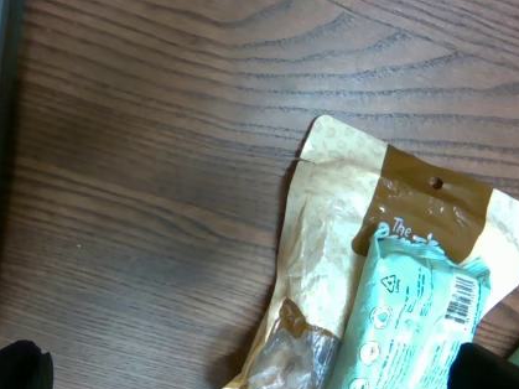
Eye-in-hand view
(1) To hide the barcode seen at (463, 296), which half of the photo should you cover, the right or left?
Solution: Right.
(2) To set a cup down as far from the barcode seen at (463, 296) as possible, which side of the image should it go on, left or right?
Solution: Left.
